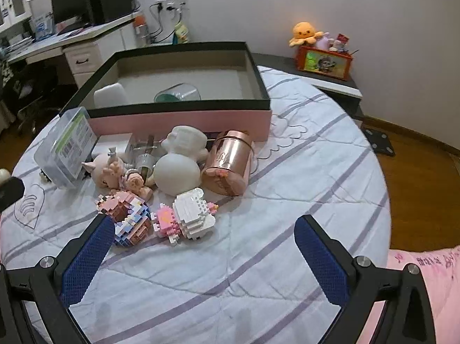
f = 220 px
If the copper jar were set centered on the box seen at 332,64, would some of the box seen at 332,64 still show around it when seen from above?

Yes.

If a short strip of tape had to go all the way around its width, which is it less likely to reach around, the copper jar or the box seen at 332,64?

The box.

